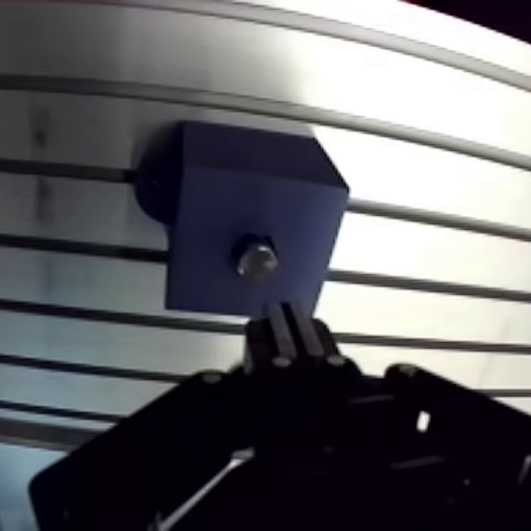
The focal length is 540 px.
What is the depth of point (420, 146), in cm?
29.0
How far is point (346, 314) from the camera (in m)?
0.35
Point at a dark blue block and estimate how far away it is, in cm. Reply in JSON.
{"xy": [213, 191], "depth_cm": 23.1}
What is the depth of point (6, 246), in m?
0.33
